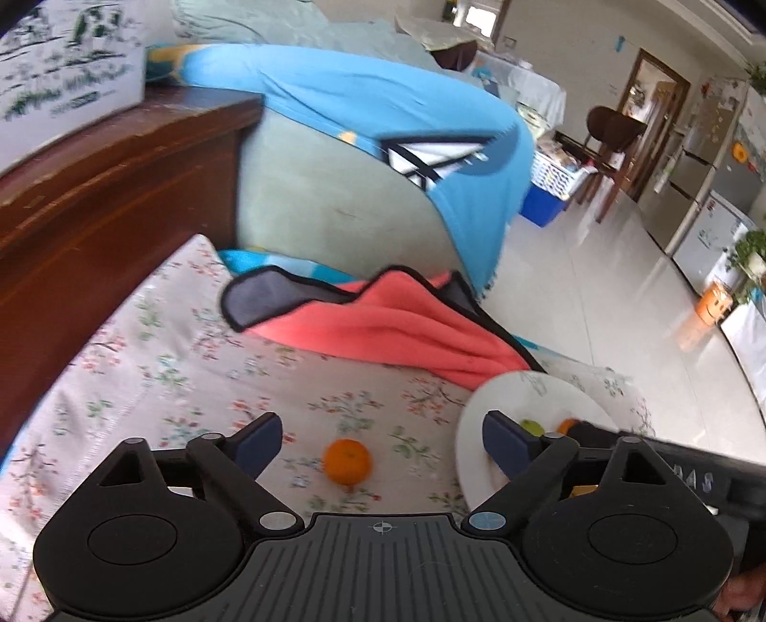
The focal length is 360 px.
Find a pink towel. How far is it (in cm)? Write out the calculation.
Location: (395, 322)
Opposite edges: (384, 363), (406, 273)
Apparent size = √((406 - 384)² + (363 - 273)²) = 93 px
Physical size ≈ 8.8 cm
Depth = focal length × physical size / apparent size = 360 × 8.8 / 93 = 34.1 cm
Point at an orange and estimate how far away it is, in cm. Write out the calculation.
Location: (347, 460)
Opposite edges: (322, 462), (371, 462)
Apparent size = 371 - 322 = 49 px
Physical size ≈ 3.3 cm
Depth = focal length × physical size / apparent size = 360 × 3.3 / 49 = 24.2 cm
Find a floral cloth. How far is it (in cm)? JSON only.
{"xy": [166, 374], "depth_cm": 25.7}
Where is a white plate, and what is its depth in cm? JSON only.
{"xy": [535, 396], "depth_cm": 32.2}
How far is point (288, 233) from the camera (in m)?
0.409
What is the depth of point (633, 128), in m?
1.570
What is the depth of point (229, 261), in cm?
36.3
